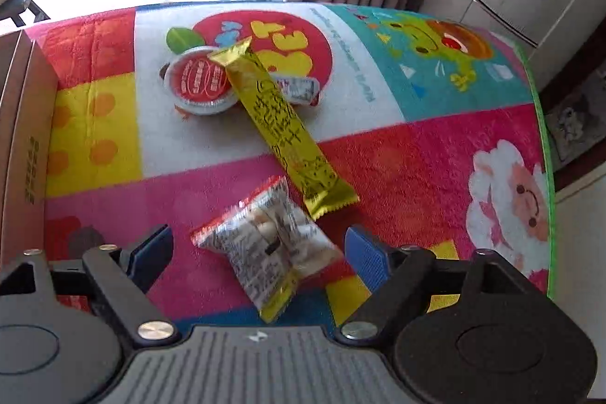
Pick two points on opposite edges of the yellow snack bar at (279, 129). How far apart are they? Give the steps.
True size: about 2.6 cm
Edges: (265, 139), (299, 118)
Apparent size = sqrt((299 - 265)^2 + (139 - 118)^2) = 40 px
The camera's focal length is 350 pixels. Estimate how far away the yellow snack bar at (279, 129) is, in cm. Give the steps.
Depth = focal length * true size / apparent size = 350 * 2.6 / 40 = 22.8 cm
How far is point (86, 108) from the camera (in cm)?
24.1
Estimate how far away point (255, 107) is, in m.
0.22
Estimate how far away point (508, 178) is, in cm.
23.2
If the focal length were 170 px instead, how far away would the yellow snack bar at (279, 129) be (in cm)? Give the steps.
Depth = focal length * true size / apparent size = 170 * 2.6 / 40 = 11.1 cm
